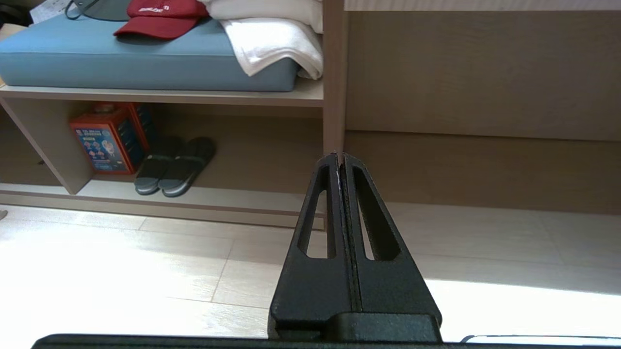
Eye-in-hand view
Q: which is nearer, the spot at (436,82) or the shoe shelf located at (242,199)
A: the shoe shelf located at (242,199)
Q: Estimate depth: the spot at (169,16). A rough figure will do.
A: 72 centimetres
Q: camera to the spot at (200,30) distance pls
A rough figure will do.
A: 73 centimetres
Q: How far is the spot at (227,222) from me, looking through this camera? A rough figure will do.
A: 98 centimetres
Q: 260 centimetres: is the spot at (557,142) farther than that from the camera? (yes/no)
A: no
Q: In terms of distance to the camera, which is greater: the spot at (203,162) or the spot at (583,292)?
A: the spot at (203,162)
Q: Determine the distance from the spot at (436,82) to the shoe shelf located at (242,199). A rough figure will do.
A: 77 centimetres
